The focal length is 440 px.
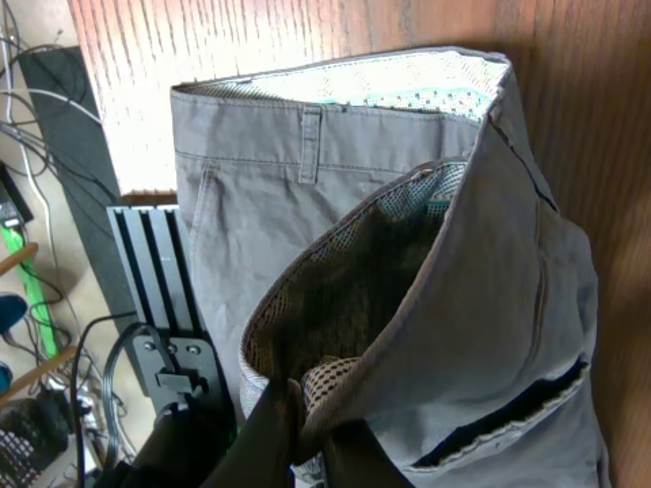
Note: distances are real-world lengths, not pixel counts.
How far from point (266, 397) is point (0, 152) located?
161.2cm

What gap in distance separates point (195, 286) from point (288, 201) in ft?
0.327

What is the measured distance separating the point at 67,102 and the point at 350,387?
1399 millimetres

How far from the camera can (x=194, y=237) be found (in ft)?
0.966

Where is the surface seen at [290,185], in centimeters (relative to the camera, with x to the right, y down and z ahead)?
(-2.1, -3.6, 26.6)

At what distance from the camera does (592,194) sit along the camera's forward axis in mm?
265

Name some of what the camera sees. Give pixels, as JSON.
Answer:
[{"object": "shorts", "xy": [411, 271]}]

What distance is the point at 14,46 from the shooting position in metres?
1.160

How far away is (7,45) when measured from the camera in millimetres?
1160

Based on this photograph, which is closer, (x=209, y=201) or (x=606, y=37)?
(x=606, y=37)

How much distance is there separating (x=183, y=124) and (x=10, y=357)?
191.7 cm

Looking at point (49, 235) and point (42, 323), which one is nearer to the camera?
point (49, 235)

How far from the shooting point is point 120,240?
31.4 centimetres

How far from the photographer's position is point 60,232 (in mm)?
1399

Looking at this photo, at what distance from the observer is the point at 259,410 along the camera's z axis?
2.96 inches

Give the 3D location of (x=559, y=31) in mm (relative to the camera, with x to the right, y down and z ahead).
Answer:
(122, -111, 233)

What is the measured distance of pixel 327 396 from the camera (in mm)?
80

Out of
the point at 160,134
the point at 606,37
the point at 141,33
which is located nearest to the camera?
the point at 606,37
